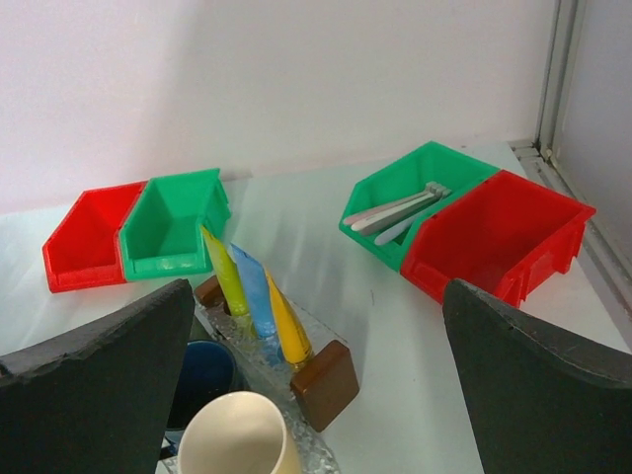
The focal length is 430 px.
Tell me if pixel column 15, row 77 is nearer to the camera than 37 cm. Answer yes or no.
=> no
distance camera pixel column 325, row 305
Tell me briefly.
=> It's about 51.2 cm away.
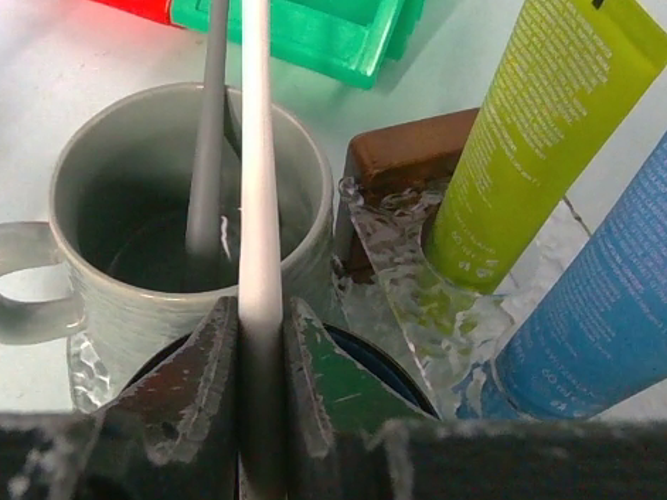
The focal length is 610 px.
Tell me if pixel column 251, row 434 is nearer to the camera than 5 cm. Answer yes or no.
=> no
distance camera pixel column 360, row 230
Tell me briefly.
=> It's about 21.5 cm away.
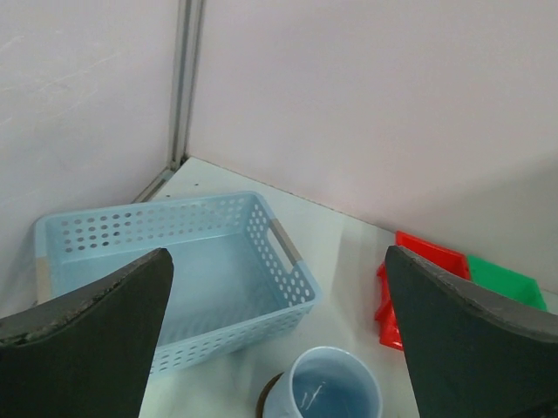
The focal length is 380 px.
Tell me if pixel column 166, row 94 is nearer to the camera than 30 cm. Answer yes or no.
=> no
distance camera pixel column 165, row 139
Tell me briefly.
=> It's about 71.6 cm away.
